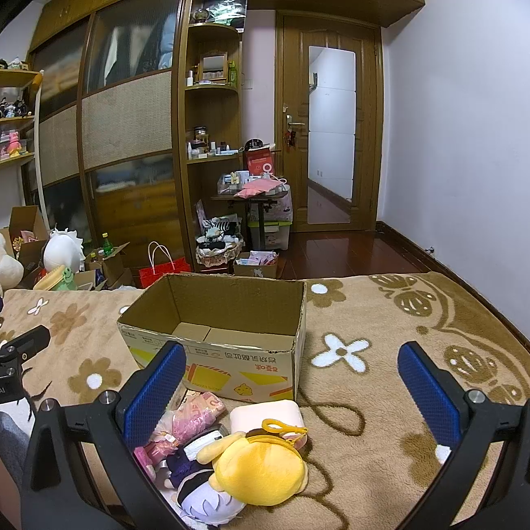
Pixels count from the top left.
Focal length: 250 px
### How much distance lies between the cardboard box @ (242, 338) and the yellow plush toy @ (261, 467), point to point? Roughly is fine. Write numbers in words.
twenty-five centimetres

